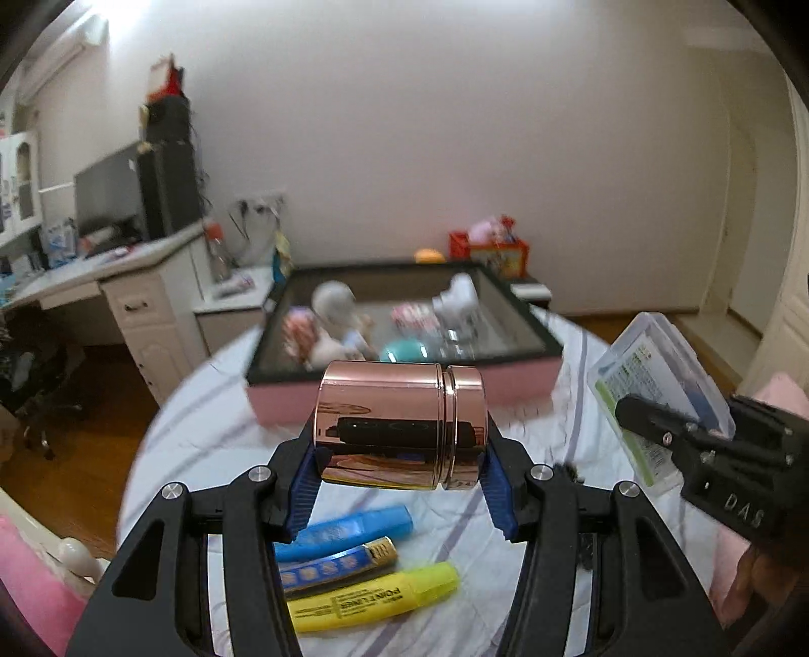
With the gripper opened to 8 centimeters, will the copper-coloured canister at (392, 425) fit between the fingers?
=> yes
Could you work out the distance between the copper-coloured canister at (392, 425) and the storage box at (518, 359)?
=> Just about 7.4 inches.
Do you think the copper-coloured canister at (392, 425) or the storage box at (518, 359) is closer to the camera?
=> Closer: the copper-coloured canister
